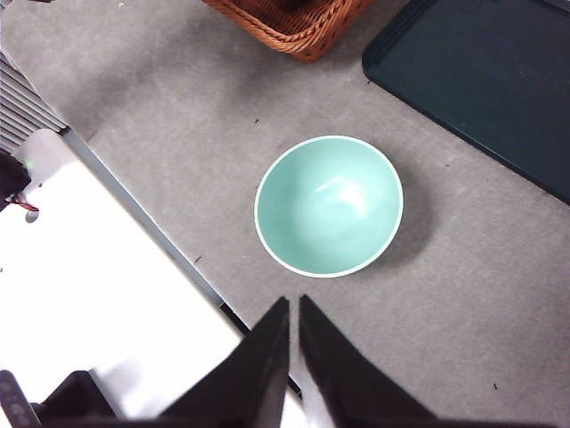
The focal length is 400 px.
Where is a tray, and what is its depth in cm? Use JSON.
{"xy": [490, 72], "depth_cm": 37.1}
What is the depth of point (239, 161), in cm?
42.1
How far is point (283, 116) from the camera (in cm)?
42.3
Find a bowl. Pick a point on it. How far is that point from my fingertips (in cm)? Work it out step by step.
Where the fingertips would meet: pixel (295, 309), depth ≈ 12.3 cm
Bowl: pixel (329, 205), depth ≈ 37.7 cm
Forward = object depth - fingertip depth = 37.7 - 12.3 = 25.4 cm
Right of the fingertips ≈ 3.4 cm
Down from the fingertips ≈ -3.7 cm
Total distance = √(forward² + right² + down²) = √(25.4² + 3.4² + (-3.7)²) = 25.9 cm
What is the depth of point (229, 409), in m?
0.068
